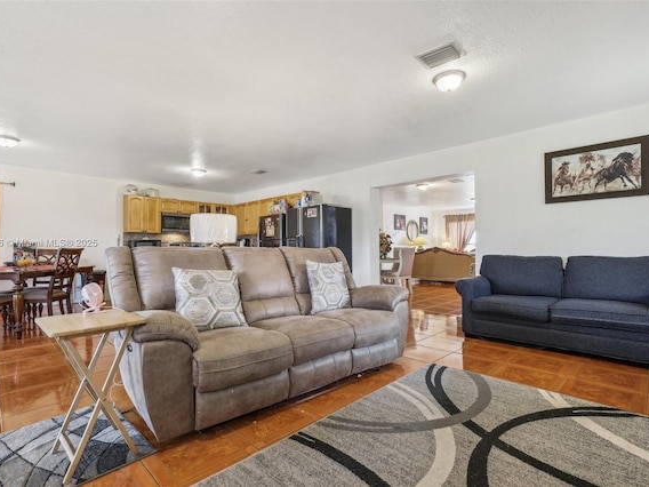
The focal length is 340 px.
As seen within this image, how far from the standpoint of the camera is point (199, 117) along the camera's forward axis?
3496 mm

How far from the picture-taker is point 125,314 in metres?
1.63

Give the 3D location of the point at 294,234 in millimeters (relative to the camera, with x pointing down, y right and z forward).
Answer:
(-156, -562, 6191)

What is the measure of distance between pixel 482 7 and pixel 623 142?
2.62 metres

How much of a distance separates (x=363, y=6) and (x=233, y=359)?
6.87ft

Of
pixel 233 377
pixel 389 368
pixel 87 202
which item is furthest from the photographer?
pixel 87 202

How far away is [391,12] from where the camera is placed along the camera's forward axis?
6.53 feet

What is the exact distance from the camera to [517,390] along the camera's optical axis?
7.69ft

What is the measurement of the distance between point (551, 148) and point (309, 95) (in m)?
2.89

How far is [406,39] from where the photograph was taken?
2.26m

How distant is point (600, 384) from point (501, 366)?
63cm

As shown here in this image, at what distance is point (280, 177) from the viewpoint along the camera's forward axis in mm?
6497

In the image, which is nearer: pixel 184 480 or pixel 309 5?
pixel 184 480

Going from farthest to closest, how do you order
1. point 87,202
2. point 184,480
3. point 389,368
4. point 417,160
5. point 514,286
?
point 87,202
point 417,160
point 514,286
point 389,368
point 184,480

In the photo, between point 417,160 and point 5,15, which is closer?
point 5,15

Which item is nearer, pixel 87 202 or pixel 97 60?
pixel 97 60

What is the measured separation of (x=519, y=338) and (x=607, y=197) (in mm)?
1765

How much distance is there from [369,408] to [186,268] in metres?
1.51

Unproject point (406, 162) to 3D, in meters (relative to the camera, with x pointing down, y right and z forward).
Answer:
(-1.24, 1.25, 5.24)

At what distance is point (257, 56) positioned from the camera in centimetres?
241

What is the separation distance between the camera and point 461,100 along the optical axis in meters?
3.21

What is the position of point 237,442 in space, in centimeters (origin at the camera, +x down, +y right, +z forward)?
(102, -45, 171)

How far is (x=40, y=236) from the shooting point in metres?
5.64
